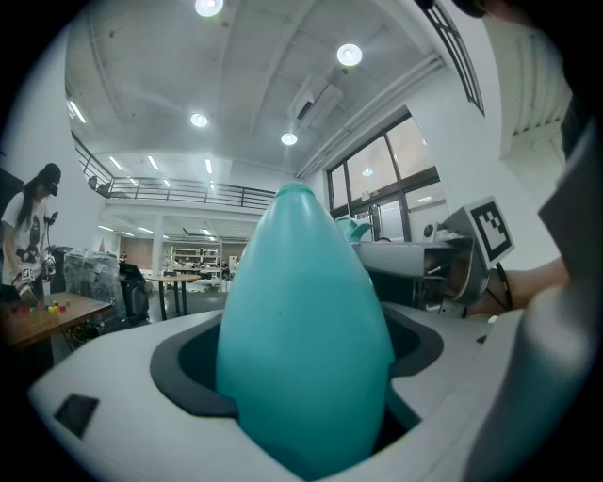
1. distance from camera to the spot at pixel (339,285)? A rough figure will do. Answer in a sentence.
In camera coordinates, the spot at pixel (339,285) has a depth of 6 cm.
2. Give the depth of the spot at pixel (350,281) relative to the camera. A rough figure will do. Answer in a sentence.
The distance from the camera to the spot at pixel (350,281) comes out to 6 cm.
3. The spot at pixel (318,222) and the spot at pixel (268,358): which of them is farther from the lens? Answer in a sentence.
Checking the spot at pixel (318,222) against the spot at pixel (268,358), the farther from the camera turns out to be the spot at pixel (318,222).
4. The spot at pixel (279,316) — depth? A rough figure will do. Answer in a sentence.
From the lens, the spot at pixel (279,316) is about 6 cm away.
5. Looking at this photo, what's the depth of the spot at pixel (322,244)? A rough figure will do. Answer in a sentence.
In this image, the depth of the spot at pixel (322,244) is roughly 7 cm.
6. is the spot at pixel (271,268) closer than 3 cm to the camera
No
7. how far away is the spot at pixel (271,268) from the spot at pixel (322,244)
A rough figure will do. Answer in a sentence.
The spot at pixel (271,268) lies at a distance from the spot at pixel (322,244) of about 3 cm.
